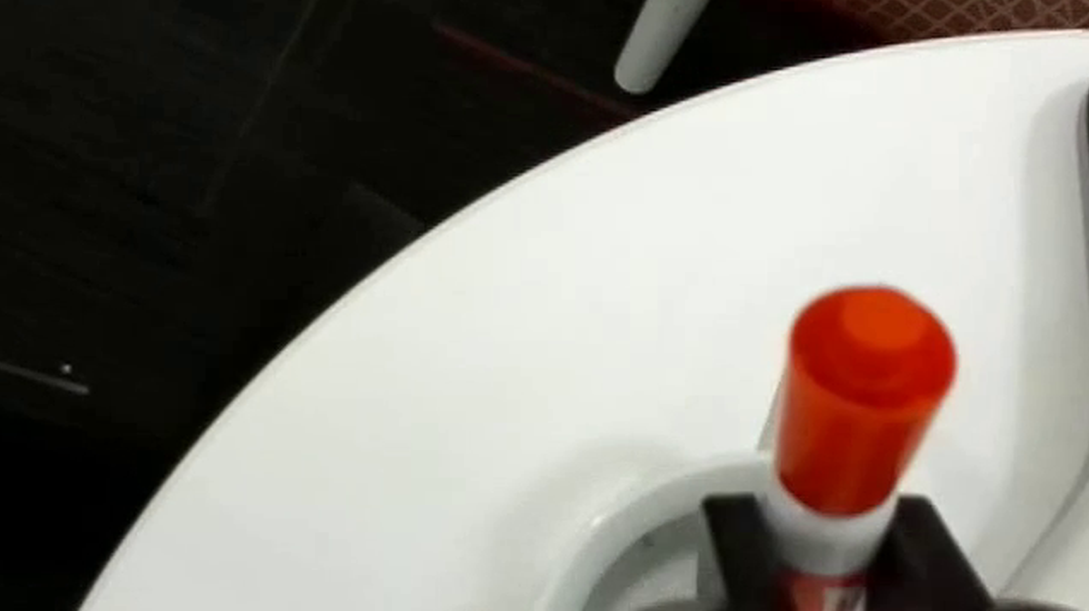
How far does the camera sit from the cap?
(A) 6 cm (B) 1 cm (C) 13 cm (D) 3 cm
(C)
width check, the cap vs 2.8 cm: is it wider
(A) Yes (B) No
(B)
